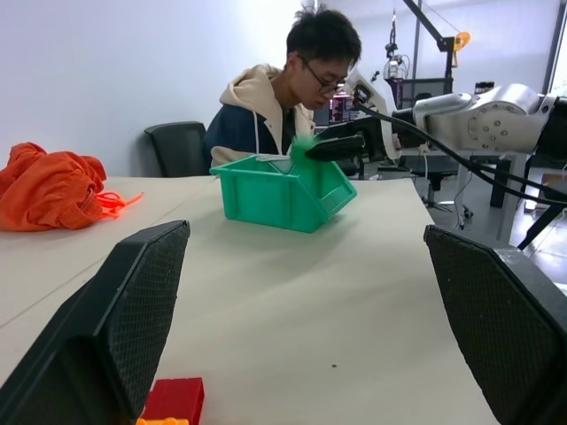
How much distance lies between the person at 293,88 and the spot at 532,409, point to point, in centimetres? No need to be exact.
92 centimetres
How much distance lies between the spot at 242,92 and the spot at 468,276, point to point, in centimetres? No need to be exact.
91 centimetres
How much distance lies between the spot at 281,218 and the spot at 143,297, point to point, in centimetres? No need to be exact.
42 centimetres
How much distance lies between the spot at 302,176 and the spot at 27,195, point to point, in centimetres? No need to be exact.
43 centimetres
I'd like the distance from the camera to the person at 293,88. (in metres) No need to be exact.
0.91 metres
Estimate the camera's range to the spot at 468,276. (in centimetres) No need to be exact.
8 centimetres
